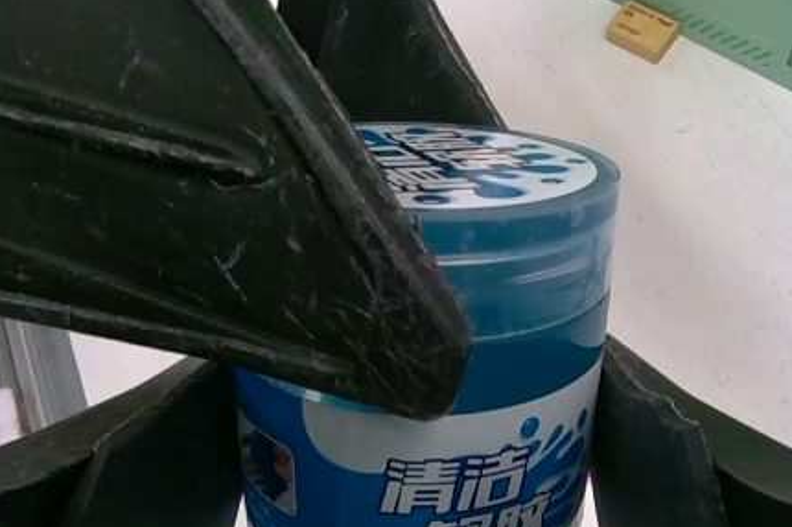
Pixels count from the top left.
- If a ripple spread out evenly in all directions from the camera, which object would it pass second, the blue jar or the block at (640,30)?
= the block
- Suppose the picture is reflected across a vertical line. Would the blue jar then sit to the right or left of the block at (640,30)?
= right
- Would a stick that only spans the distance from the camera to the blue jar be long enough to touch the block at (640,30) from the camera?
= no
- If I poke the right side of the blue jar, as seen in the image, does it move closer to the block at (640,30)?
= no
